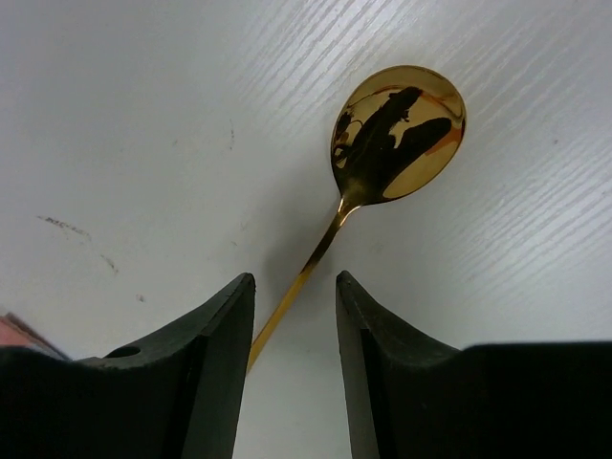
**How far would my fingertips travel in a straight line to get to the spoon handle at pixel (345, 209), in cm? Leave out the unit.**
3.6

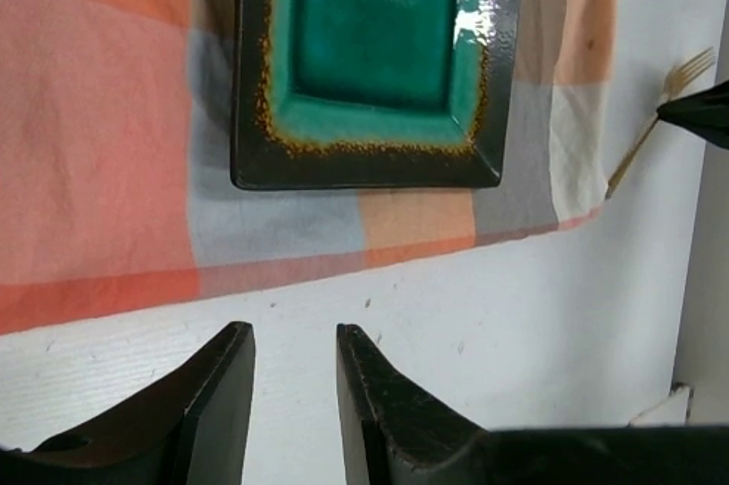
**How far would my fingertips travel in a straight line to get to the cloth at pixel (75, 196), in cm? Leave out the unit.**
11.8

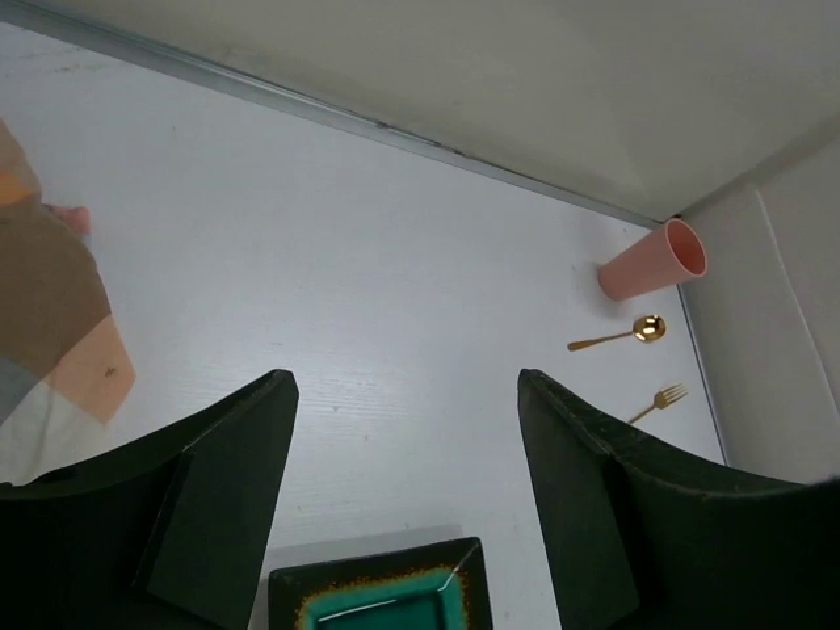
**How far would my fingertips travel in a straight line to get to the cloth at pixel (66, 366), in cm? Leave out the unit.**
29.3

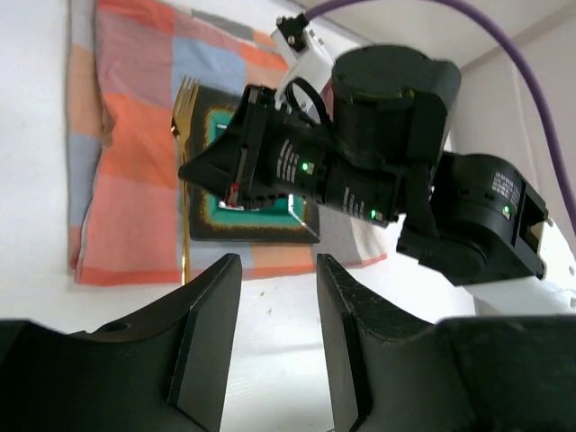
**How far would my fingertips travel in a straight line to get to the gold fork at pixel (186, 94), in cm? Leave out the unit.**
38.3

